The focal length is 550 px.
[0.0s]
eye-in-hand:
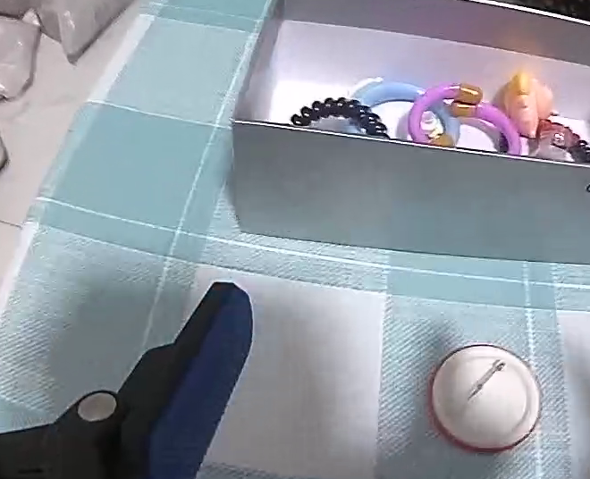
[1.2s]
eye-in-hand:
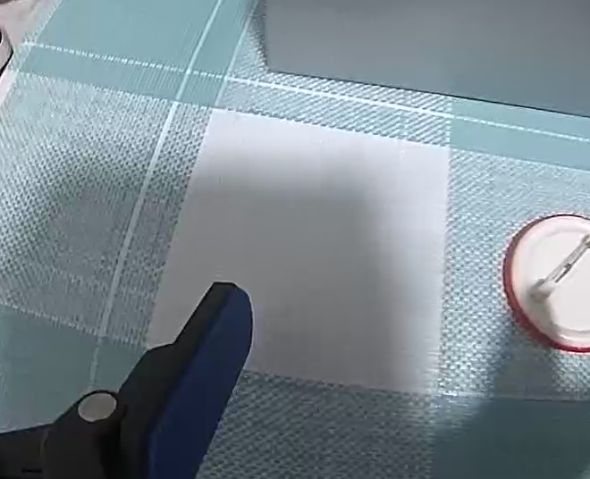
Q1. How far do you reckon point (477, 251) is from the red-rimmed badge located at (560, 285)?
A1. A string stretched from point (477, 251) to the red-rimmed badge located at (560, 285) would measure 2.5 cm.

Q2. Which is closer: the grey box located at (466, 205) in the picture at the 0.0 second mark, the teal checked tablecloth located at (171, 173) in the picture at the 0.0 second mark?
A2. Between the grey box located at (466, 205) in the picture at the 0.0 second mark and the teal checked tablecloth located at (171, 173) in the picture at the 0.0 second mark, the one closer to the camera is the grey box.

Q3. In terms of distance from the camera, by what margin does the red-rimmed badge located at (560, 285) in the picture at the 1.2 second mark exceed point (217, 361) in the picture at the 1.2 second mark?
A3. From the viewpoint, the red-rimmed badge located at (560, 285) in the picture at the 1.2 second mark is farther than point (217, 361) in the picture at the 1.2 second mark by approximately 4.0 cm.

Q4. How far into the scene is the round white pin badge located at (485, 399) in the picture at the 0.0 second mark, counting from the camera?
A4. The round white pin badge located at (485, 399) in the picture at the 0.0 second mark has a depth from the camera of 18.4 cm.

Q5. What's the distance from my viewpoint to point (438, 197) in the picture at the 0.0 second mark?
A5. The camera depth at point (438, 197) in the picture at the 0.0 second mark is 18.8 cm.

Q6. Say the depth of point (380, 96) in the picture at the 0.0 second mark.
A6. Judging by eye, point (380, 96) in the picture at the 0.0 second mark is 25.5 cm from the camera.

